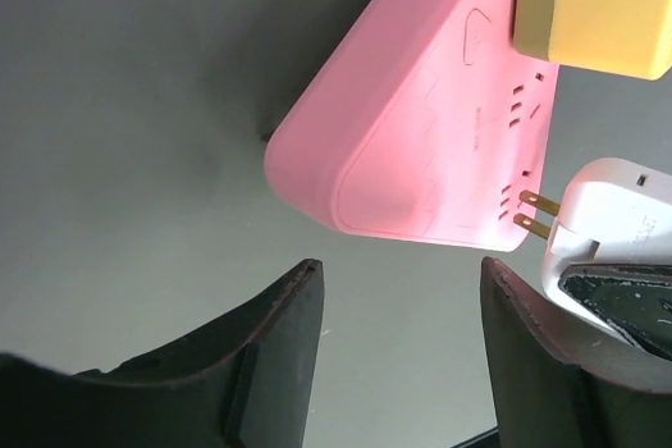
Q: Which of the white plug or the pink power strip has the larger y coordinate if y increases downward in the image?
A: The white plug
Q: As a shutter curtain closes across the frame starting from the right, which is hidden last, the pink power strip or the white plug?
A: The pink power strip
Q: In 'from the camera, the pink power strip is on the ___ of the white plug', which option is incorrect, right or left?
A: Right
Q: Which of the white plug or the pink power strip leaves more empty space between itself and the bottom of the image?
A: The pink power strip
